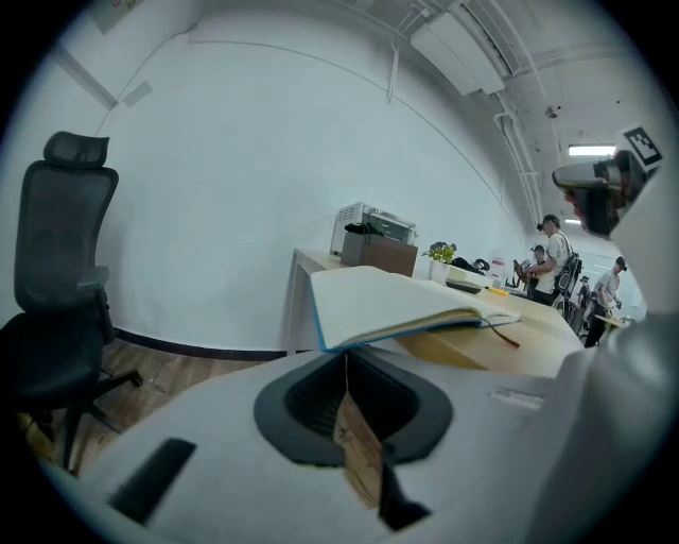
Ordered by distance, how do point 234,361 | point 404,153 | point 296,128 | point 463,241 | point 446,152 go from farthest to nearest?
1. point 463,241
2. point 446,152
3. point 404,153
4. point 234,361
5. point 296,128

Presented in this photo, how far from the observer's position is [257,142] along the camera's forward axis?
0.65 metres

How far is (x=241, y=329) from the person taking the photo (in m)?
0.81

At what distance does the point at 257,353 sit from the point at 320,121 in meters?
1.46

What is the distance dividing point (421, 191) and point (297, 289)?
1.19 meters

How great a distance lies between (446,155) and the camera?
1.20m

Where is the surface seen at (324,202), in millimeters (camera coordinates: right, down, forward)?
(-108, -382, 868)

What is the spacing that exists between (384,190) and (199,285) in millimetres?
1254

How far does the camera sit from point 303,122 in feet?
2.33

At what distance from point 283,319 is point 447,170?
6.161 feet

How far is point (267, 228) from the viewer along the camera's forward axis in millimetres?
779

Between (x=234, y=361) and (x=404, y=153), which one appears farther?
(x=404, y=153)

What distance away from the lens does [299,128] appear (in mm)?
711

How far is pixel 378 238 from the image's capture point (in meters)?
0.40

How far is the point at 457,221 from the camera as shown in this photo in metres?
1.42

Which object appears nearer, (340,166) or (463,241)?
(340,166)

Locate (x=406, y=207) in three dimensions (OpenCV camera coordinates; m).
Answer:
(0.478, -0.463, 1.112)
